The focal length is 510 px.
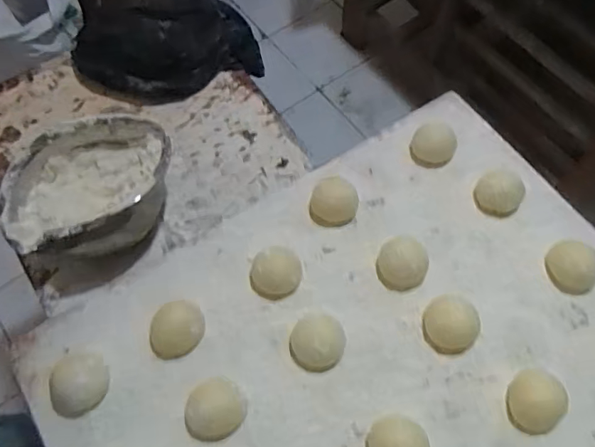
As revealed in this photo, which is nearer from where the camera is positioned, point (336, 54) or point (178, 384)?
point (178, 384)

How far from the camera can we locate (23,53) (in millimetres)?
1320

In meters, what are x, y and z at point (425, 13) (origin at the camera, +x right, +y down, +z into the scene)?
(0.396, -0.650, 1.573)

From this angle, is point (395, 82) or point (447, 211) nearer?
point (447, 211)

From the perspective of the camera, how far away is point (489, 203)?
556 millimetres

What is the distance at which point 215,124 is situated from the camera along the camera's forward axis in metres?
0.714

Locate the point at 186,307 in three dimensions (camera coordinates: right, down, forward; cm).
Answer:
(-10.6, 8.1, 48.2)

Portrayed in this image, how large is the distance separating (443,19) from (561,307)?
127.3 centimetres

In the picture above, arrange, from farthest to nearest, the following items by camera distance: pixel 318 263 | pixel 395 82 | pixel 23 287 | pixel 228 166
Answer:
pixel 395 82 → pixel 23 287 → pixel 228 166 → pixel 318 263

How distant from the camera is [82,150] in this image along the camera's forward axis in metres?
0.641

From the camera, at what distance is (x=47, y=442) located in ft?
1.482

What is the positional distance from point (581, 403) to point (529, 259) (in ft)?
0.468

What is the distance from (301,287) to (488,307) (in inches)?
7.42

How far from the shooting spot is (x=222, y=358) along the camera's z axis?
0.485 m

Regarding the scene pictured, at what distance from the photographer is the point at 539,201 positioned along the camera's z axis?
569mm

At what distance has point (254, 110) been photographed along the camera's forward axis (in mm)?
723

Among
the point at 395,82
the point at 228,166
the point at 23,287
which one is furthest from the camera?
the point at 395,82

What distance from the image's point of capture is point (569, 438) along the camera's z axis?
45.8 centimetres

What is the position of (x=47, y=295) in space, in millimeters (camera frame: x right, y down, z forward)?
(-308, 89, 616)

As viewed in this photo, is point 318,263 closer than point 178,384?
No

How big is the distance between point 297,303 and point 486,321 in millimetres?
189

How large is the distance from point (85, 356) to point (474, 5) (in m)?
1.458
